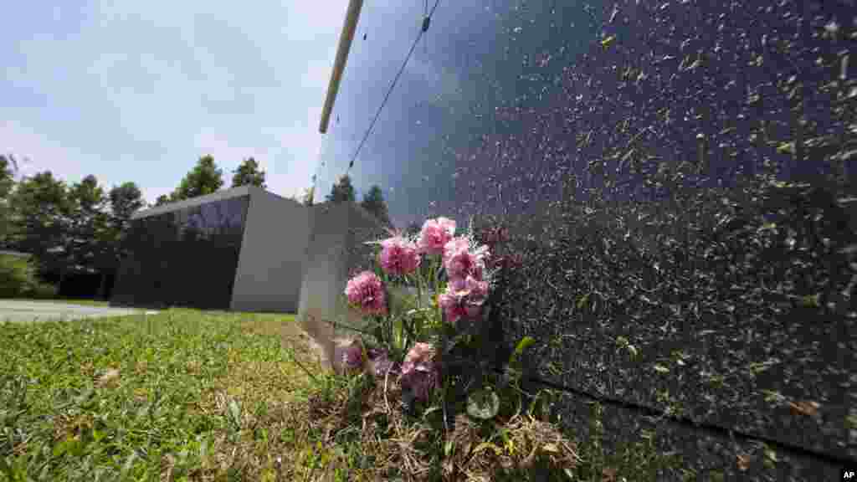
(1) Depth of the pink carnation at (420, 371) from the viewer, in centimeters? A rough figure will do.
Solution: 61 cm, roughly.
